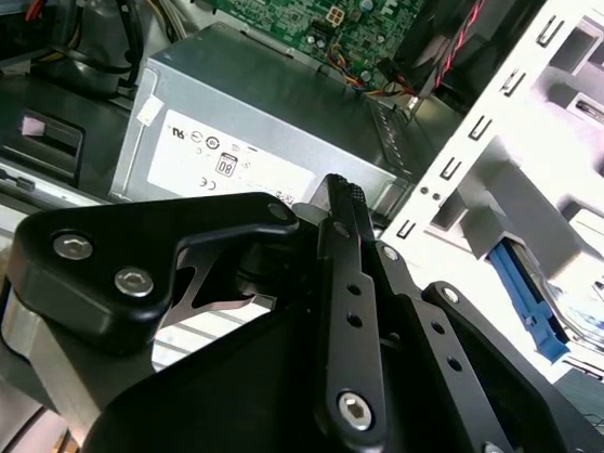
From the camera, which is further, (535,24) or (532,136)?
(532,136)

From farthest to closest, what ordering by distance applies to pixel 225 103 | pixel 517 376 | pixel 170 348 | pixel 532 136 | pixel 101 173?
pixel 170 348 → pixel 532 136 → pixel 101 173 → pixel 225 103 → pixel 517 376

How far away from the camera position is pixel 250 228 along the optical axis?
4.08 inches

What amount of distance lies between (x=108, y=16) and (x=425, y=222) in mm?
281

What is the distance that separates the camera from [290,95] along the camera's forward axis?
24.6 cm

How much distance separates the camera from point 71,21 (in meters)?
0.314

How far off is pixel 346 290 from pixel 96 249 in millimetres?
50

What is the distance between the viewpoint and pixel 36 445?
403 millimetres

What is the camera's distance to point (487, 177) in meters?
0.380

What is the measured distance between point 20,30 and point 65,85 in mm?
63

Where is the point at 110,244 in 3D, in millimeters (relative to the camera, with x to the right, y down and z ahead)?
(-36, 3, 80)

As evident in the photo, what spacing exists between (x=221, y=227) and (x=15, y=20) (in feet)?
0.901

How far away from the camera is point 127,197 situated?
0.758 feet

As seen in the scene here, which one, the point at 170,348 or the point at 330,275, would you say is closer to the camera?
the point at 330,275

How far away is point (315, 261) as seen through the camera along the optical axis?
0.107 meters

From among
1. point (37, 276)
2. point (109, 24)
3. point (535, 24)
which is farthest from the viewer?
point (109, 24)

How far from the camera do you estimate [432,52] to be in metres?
0.230

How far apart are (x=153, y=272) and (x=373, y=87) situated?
28.9cm

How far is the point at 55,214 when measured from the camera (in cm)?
8.1

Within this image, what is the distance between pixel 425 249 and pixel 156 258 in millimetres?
382

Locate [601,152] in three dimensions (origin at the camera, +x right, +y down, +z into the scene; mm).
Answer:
(257, -64, 361)

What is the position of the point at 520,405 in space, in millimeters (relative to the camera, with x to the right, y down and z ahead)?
(46, 38, 89)

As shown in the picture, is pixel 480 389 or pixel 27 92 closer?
pixel 480 389
